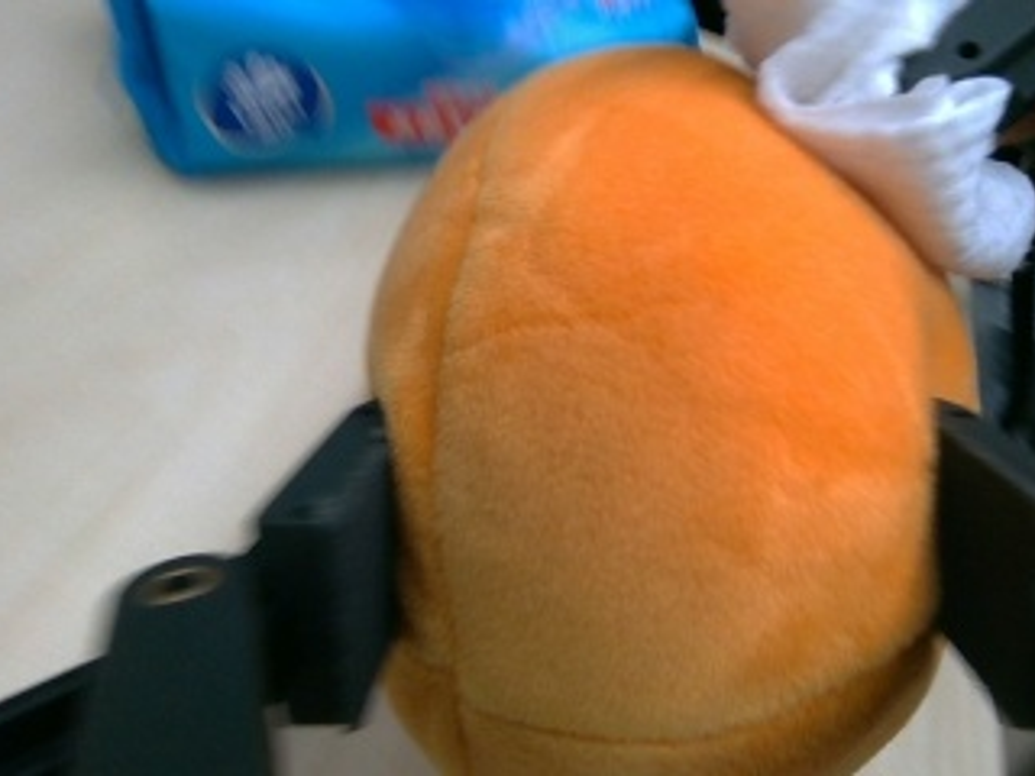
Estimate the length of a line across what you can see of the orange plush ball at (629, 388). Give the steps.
Physical size ≈ 7.9 cm
Edge pixels: (373, 388), (971, 388)
Size in pixels = 971 - 373 = 598 px
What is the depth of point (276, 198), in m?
0.23
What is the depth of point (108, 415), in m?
0.17
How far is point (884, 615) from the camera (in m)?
0.07
